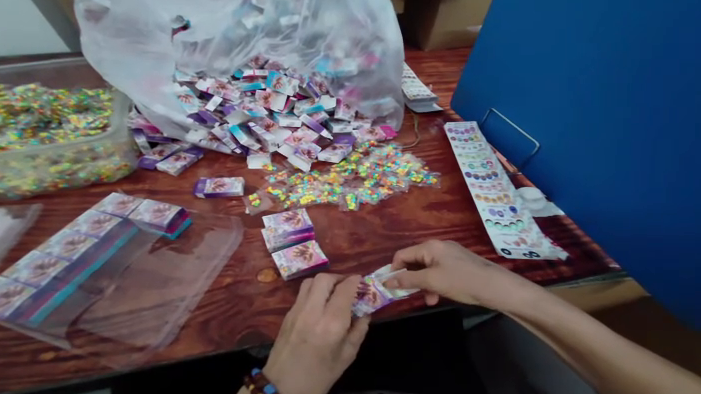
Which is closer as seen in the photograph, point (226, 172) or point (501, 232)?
point (501, 232)

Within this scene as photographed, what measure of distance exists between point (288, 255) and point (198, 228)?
0.173 m

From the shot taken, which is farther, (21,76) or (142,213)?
(21,76)

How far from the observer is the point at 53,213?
0.470 m

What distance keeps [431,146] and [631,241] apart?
1.208 ft

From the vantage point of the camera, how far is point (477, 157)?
1.828 feet

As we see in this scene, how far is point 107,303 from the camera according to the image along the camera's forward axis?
376 millimetres

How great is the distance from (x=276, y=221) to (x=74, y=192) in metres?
0.390

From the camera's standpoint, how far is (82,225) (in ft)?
1.267

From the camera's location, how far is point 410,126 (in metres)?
0.673

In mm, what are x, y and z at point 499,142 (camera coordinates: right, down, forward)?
(272, -136, 598)

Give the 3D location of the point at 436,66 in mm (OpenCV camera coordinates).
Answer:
(263, -530, 948)

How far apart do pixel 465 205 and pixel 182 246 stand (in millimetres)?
433

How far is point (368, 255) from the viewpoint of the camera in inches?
17.22

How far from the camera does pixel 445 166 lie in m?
0.580

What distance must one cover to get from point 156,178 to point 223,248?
22.8 cm

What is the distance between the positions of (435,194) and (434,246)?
24.1cm

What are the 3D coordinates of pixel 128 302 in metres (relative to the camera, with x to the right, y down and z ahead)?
(-0.269, 0.169, 0.374)

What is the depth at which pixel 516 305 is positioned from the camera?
25.6cm

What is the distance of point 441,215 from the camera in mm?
495
